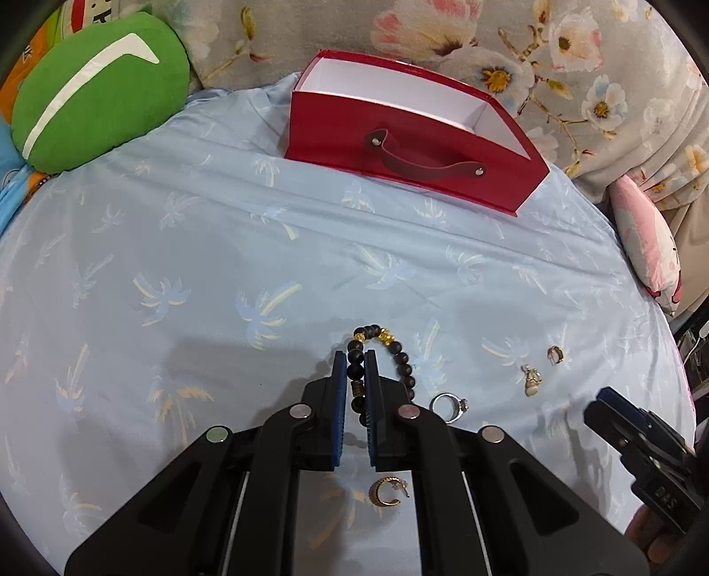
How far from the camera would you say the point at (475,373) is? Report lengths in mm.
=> 170 millimetres
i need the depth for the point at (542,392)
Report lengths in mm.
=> 169 millimetres
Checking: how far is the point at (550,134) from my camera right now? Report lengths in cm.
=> 45.2 centimetres
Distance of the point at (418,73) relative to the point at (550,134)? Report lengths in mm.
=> 370 millimetres
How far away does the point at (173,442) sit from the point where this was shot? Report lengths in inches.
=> 4.0 inches
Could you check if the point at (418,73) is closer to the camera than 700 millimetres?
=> Yes
